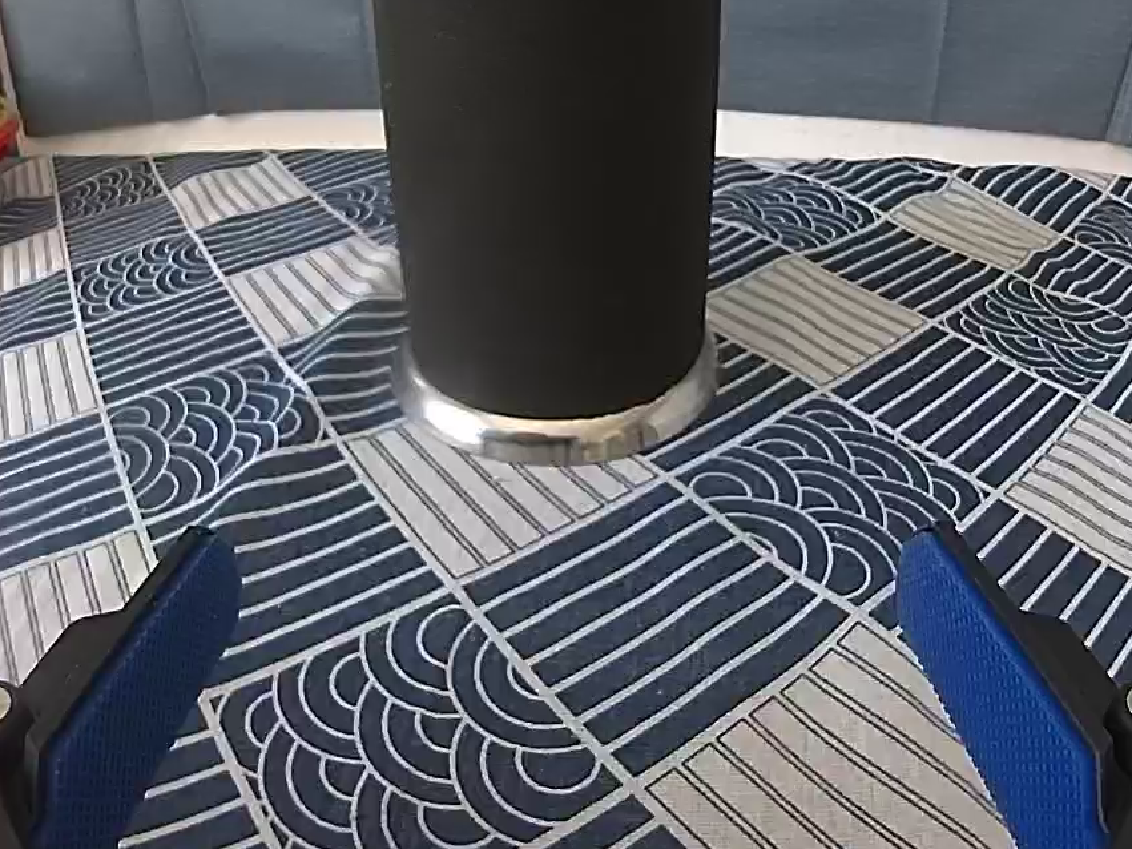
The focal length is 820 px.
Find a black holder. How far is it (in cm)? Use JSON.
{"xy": [546, 176], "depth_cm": 21.4}
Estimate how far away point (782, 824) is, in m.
0.143
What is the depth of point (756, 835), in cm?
14.1
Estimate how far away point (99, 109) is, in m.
0.615
